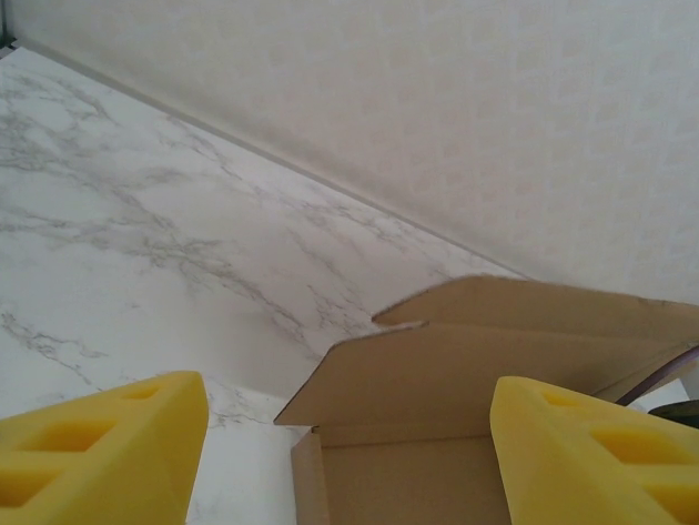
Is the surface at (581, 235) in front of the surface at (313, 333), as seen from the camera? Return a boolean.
False
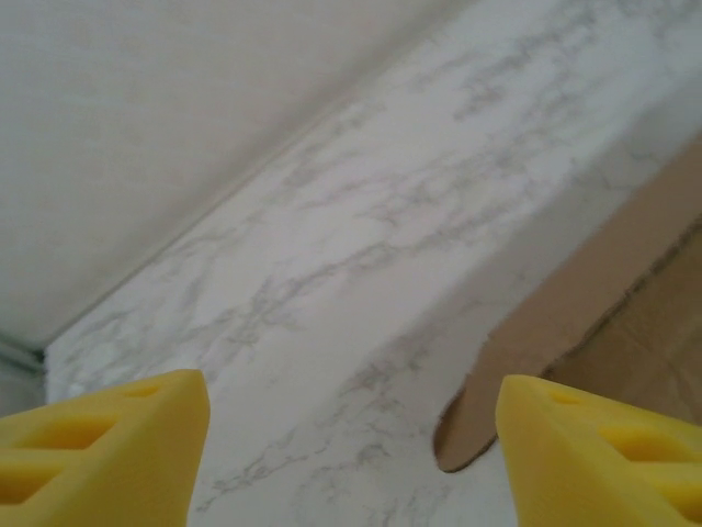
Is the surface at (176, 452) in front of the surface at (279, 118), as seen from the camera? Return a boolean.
True
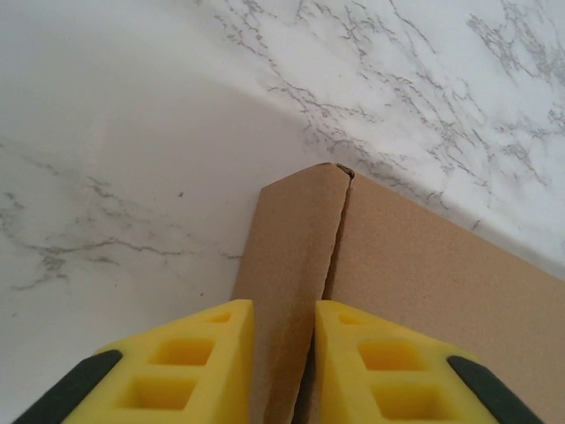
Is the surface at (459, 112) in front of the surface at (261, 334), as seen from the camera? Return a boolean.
False
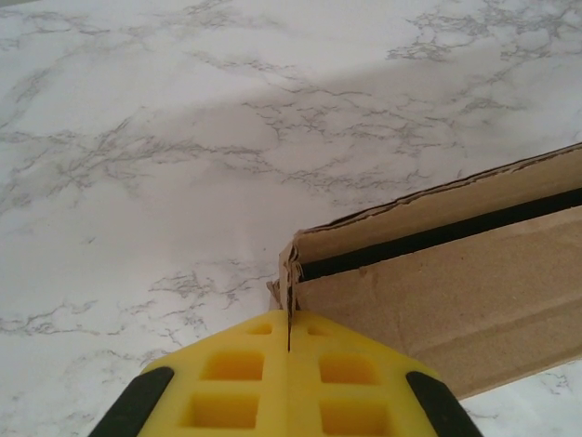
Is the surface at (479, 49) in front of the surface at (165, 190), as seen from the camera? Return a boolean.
False
